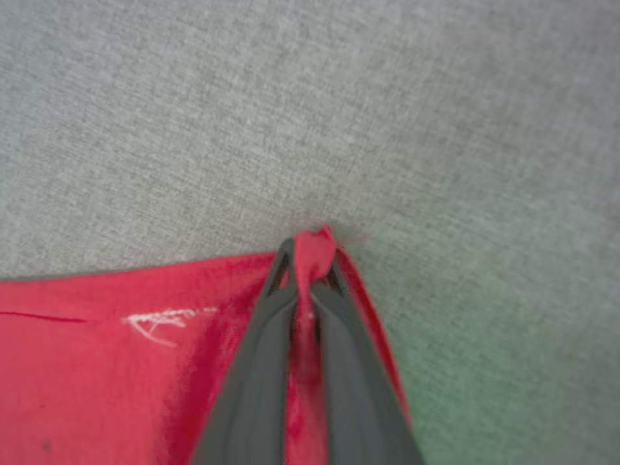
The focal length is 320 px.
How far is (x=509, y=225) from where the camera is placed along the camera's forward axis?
0.08 metres

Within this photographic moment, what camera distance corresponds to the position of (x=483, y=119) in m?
0.08

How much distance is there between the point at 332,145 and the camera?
0.09 meters

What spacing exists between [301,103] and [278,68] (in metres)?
0.01

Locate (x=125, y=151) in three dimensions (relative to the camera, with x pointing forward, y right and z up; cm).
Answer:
(9.3, -5.6, 2.5)

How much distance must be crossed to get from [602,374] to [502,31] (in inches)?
3.64

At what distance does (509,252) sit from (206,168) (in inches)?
3.35

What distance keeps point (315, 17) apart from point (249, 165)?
4.3 cm

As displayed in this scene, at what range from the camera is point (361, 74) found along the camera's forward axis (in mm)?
82

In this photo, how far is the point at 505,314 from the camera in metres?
0.08

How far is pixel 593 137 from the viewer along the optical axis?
7.7 cm

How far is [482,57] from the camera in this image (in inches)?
3.04

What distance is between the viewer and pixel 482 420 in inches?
3.50

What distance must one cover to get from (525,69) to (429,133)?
2.6cm

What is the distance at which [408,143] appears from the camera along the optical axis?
8.3 cm

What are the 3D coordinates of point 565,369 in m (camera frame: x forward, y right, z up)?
(0.084, 0.068, -0.037)

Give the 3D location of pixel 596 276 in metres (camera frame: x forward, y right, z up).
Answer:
(0.080, 0.073, -0.011)

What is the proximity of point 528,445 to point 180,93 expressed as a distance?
14.1 centimetres
